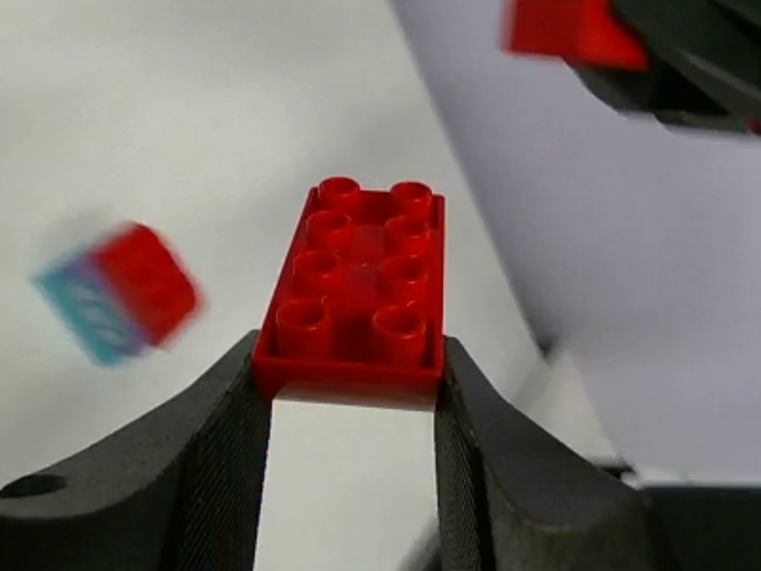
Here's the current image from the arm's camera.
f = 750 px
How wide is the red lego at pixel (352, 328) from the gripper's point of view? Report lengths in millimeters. About 30 mm across.
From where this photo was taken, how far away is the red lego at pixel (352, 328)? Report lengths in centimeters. The red lego at pixel (352, 328) sits about 13.1 cm away.
